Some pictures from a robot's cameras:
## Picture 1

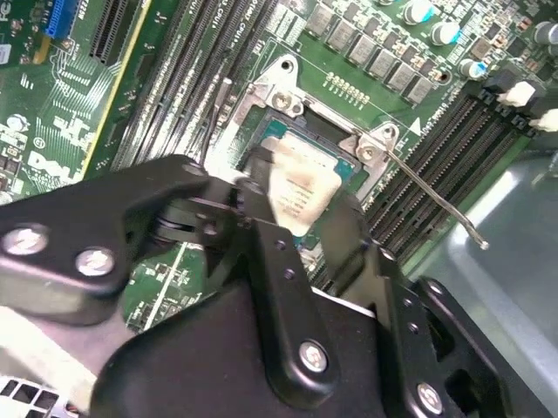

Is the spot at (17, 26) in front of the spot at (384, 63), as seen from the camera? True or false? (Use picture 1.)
true
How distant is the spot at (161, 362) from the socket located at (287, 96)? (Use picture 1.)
approx. 121 millimetres
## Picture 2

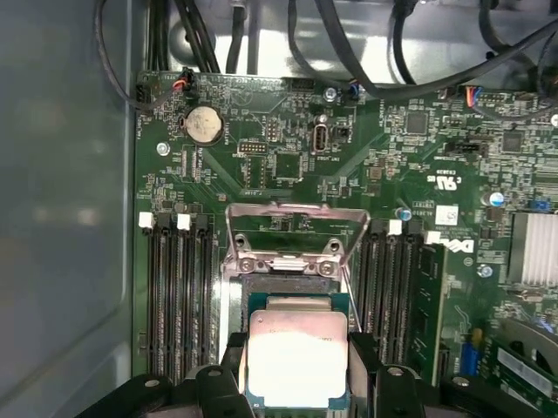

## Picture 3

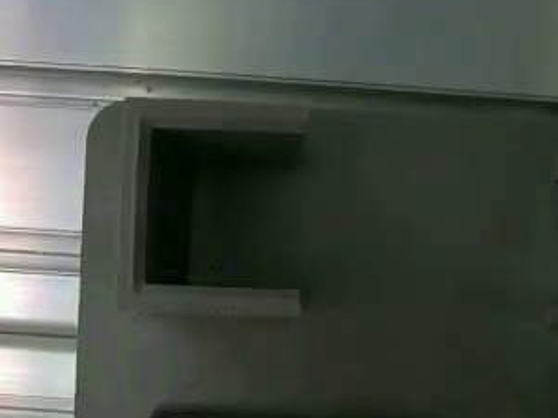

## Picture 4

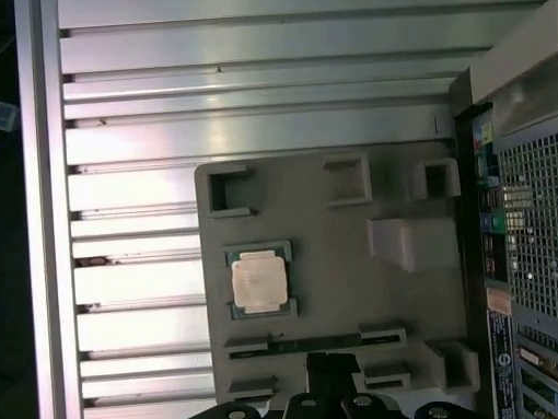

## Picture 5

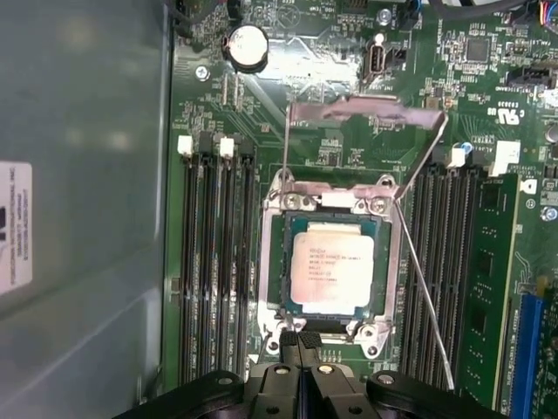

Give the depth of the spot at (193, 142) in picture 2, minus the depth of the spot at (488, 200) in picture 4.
-134 millimetres
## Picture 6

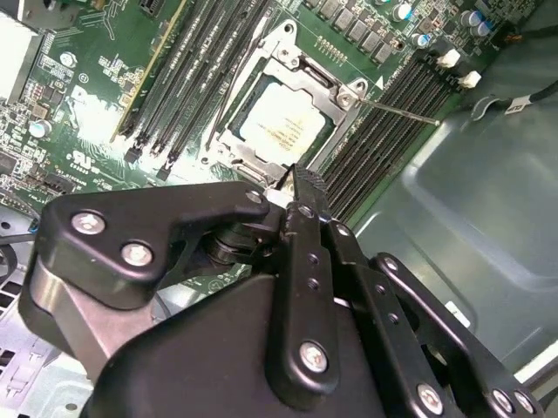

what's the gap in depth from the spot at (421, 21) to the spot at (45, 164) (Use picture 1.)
approx. 33 millimetres
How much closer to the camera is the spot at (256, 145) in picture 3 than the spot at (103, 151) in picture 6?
68 millimetres
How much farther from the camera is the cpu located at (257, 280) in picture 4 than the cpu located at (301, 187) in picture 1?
183 millimetres
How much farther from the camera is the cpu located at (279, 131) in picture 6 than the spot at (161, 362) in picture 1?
161 millimetres
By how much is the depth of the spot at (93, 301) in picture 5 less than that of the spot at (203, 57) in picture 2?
84 millimetres
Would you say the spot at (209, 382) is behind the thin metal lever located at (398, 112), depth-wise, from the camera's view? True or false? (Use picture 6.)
false
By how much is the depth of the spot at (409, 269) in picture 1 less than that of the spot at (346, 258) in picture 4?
166 millimetres
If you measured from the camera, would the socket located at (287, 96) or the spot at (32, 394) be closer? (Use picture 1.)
the socket located at (287, 96)
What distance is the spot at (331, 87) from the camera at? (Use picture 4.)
approx. 372 millimetres
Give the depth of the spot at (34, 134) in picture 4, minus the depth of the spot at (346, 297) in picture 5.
190 millimetres
